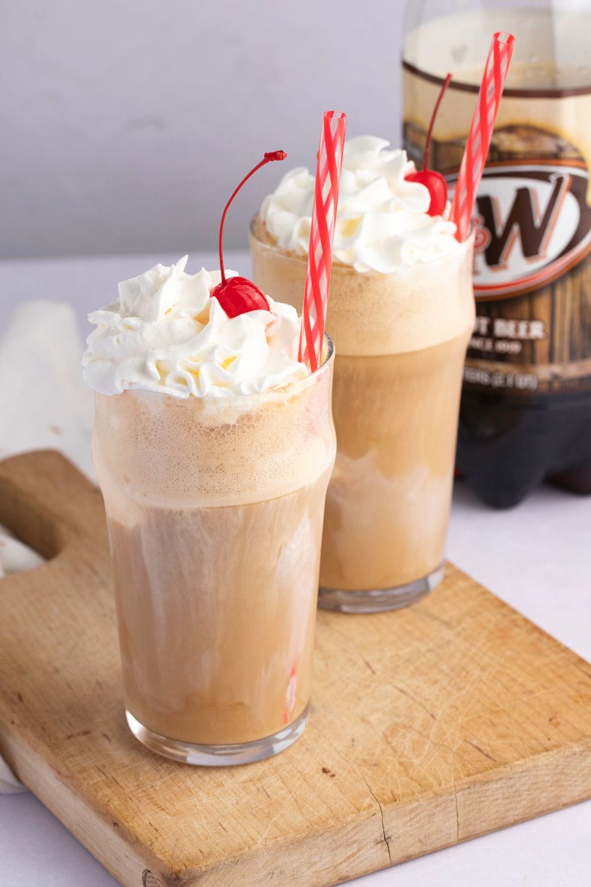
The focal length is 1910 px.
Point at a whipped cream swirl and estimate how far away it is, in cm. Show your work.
Pixel: (189, 339)
Opposite edges: (91, 333), (296, 347)
Apparent span = sqrt((296 - 91)^2 + (347 - 333)^2) = 205 px
Real span ≈ 7.5 cm
Depth = focal length * real span / apparent span = 1910 * 7.5 / 205 = 69.9 cm
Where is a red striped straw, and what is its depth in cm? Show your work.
Pixel: (321, 239)
Opposite edges: (311, 370), (334, 111)
Apparent span = sqrt((334 - 311)^2 + (370 - 111)^2) = 260 px
Real span ≈ 9.6 cm
Depth = focal length * real span / apparent span = 1910 * 9.6 / 260 = 70.5 cm
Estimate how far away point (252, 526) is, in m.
0.707
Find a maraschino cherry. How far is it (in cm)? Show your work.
Pixel: (239, 285)
Opposite edges: (234, 316), (268, 152)
Apparent span = sqrt((268 - 234)^2 + (316 - 152)^2) = 167 px
Real span ≈ 6.2 cm
Depth = focal length * real span / apparent span = 1910 * 6.2 / 167 = 70.9 cm
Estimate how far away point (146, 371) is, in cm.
68.3
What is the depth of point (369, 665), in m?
0.815
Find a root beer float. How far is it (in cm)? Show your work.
Pixel: (212, 510)
Opposite edges: (225, 763), (239, 186)
Apparent span = sqrt((239 - 225)^2 + (763 - 186)^2) = 577 px
Real span ≈ 21.5 cm
Depth = focal length * real span / apparent span = 1910 * 21.5 / 577 = 71.2 cm
